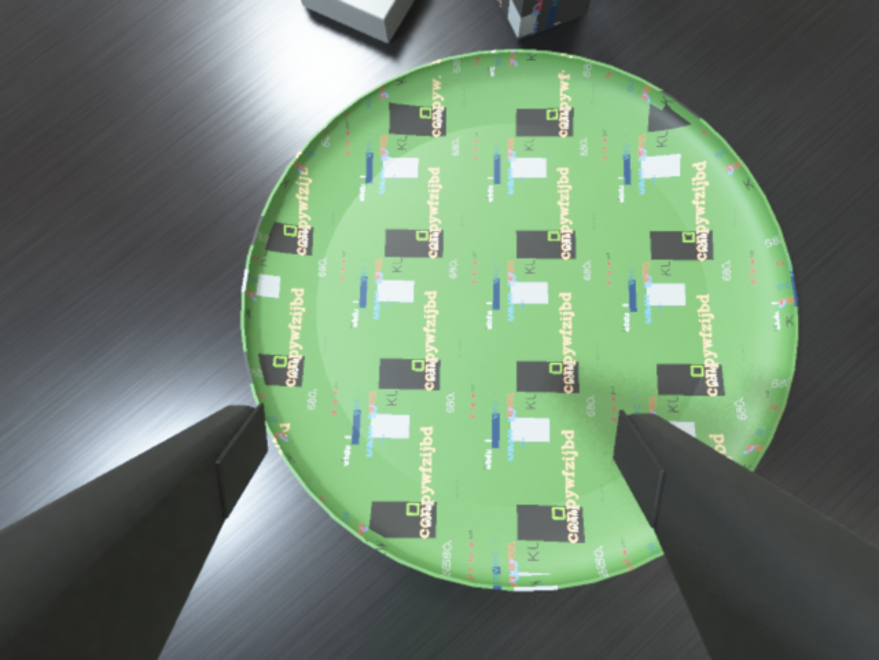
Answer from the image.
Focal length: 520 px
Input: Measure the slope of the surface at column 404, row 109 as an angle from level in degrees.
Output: 21
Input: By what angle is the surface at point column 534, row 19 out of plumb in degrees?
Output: 0
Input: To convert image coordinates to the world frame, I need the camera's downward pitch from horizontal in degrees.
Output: 79
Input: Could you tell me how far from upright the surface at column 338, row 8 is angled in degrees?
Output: 0
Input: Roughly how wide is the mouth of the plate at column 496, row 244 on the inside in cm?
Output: 23.0
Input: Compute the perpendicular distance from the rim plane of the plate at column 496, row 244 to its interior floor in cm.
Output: 1.5
